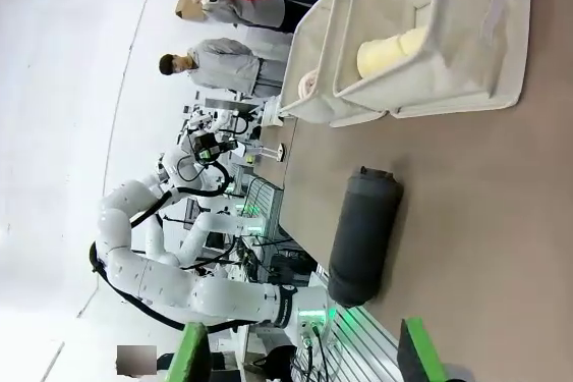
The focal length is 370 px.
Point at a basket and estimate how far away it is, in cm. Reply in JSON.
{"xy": [461, 50], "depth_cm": 29.7}
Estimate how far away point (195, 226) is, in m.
2.102
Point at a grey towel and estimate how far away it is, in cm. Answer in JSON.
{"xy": [364, 236], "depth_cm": 51.8}
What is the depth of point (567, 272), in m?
0.266
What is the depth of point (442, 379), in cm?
9.8
